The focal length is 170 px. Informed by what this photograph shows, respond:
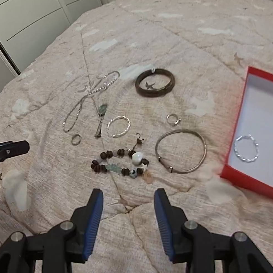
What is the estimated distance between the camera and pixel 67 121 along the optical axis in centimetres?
31.4

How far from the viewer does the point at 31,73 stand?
22.06 inches

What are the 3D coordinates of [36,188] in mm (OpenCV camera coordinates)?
(-165, 84, 240)

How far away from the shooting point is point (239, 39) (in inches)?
14.77

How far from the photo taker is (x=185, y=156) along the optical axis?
0.692 feet

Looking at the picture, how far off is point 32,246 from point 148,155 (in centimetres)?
18.4

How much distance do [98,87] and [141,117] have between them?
5.47 inches

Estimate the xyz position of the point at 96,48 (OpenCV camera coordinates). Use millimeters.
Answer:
(-128, -290, 500)

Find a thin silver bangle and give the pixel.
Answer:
(181, 154)

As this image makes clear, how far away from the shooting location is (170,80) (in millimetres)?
293

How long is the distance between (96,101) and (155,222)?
242 mm

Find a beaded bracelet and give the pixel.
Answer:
(121,165)

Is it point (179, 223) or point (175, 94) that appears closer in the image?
point (179, 223)

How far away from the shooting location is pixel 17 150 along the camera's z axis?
0.184 metres

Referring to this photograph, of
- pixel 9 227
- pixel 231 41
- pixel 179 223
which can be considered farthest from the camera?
pixel 231 41

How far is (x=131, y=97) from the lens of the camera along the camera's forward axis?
0.301 metres

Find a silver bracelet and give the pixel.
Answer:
[246,151]

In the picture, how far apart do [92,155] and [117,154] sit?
0.041 m

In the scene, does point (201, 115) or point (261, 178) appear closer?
point (261, 178)

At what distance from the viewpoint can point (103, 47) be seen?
1.604ft
